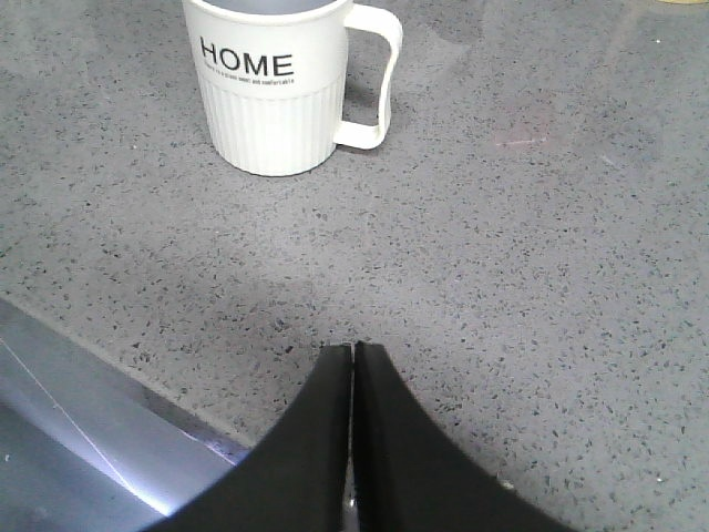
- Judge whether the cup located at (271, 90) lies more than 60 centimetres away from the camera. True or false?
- False.
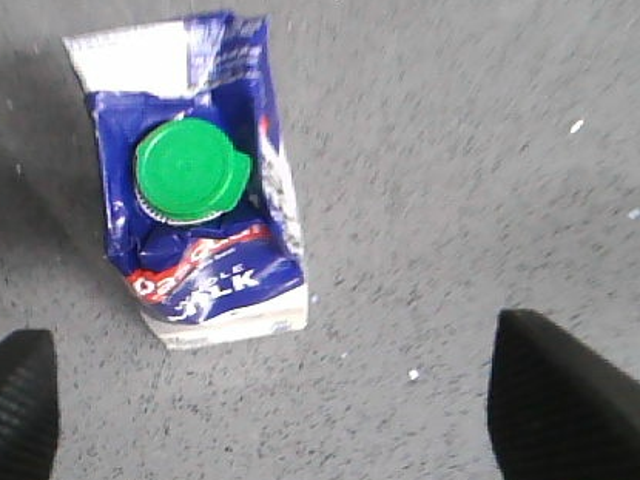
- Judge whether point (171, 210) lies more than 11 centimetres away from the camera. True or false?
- True.
